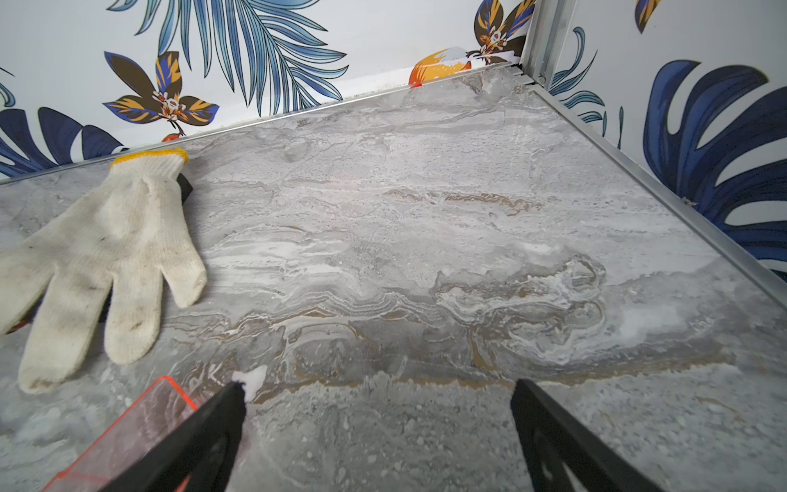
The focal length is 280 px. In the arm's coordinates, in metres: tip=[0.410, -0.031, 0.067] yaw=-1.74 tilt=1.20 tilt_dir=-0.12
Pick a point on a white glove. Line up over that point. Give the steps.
White glove: at (107, 263)
Spot straight below the gripper: (397, 431)
Gap right in the image ≈ -0.215 m
Gap up in the image ≈ 0.100 m
Image right, in the arm's axes = (cos(yaw), sin(yaw)) = (cos(-1.74), sin(-1.74)) = (-0.168, -0.986)
Image up, in the arm's axes = (-sin(yaw), cos(yaw)) = (0.986, -0.168)
Move = gap right × image right + gap up × image up = -0.215 × (-0.168, -0.986) + 0.100 × (0.986, -0.168) = (0.135, 0.195) m
New position = tip + move = (0.410, -0.031) + (0.135, 0.195) = (0.545, 0.164) m
Distance to move = √(0.135² + 0.195²) = 0.237 m
Lined up before the move (within 0.02 m)? 0.237 ≥ 0.02, so no
